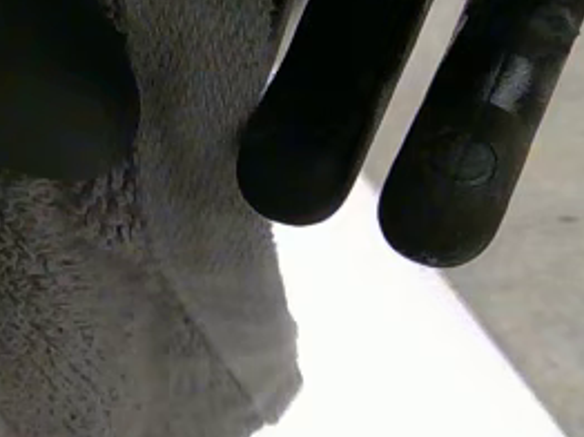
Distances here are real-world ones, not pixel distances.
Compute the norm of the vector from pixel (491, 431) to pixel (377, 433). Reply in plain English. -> From pixel (491, 431) to pixel (377, 433) it is 5.5 in.
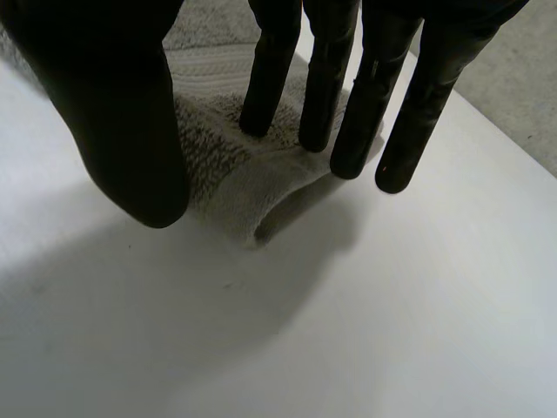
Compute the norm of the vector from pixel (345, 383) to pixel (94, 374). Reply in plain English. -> From pixel (345, 383) to pixel (94, 374) it is 5.7 in.
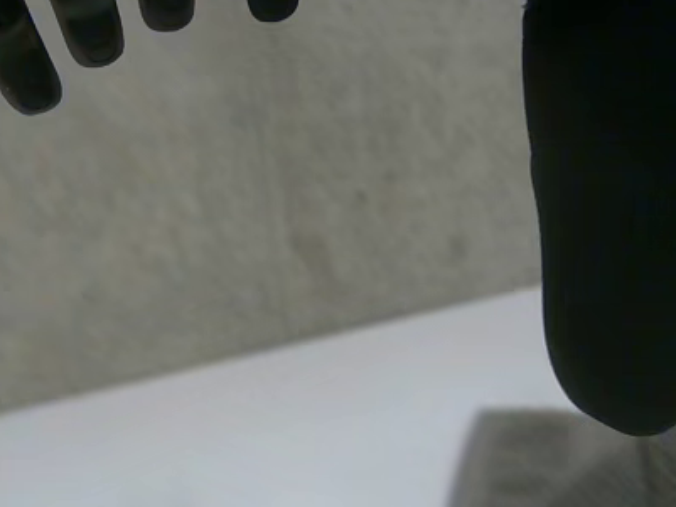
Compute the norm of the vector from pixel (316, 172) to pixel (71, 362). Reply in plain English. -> From pixel (316, 172) to pixel (71, 362) it is 13.0 in.
